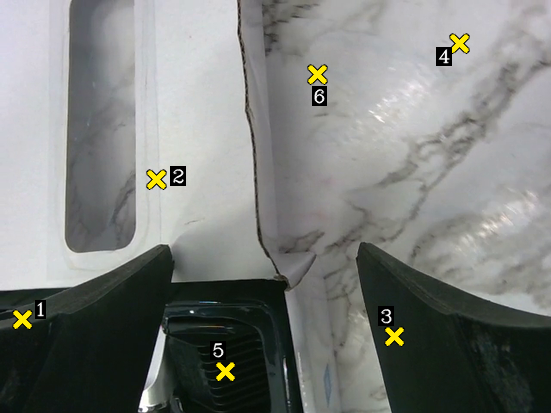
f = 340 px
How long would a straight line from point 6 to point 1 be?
Roughly 6.5 in in a straight line.
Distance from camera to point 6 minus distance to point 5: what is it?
by 0.9 in
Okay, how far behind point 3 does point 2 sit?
Estimated 2.3 in.
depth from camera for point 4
Its depth is about 6.4 in.
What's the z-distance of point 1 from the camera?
It's about 2.8 in away.
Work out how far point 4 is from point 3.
Roughly 5.6 in.
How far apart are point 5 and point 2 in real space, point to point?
roughly 3.8 in
